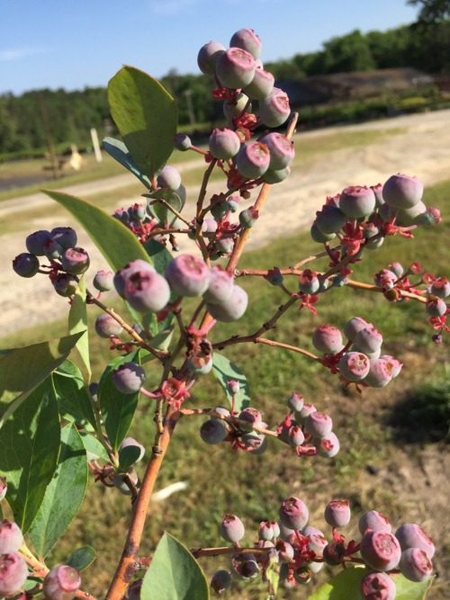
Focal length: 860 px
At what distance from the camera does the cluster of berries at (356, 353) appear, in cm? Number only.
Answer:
31.5
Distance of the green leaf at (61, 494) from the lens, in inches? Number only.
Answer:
13.0
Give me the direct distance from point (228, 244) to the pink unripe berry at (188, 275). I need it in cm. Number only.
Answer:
8.8
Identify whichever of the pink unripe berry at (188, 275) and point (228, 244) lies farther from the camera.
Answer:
point (228, 244)
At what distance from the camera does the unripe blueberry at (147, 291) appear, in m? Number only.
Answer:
0.239
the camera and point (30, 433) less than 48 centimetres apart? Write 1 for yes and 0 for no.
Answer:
1
